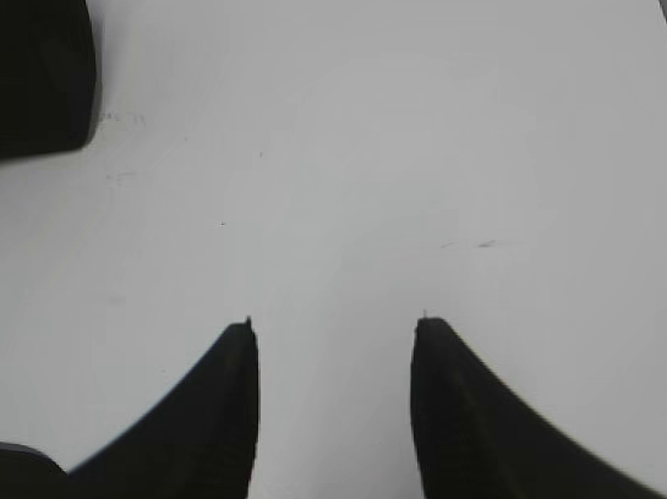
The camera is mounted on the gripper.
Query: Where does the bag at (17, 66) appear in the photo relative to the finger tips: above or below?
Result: above
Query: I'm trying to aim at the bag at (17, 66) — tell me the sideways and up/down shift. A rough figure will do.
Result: left by 19 cm, then up by 2 cm
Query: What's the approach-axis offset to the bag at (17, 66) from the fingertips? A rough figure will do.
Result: about 28 cm
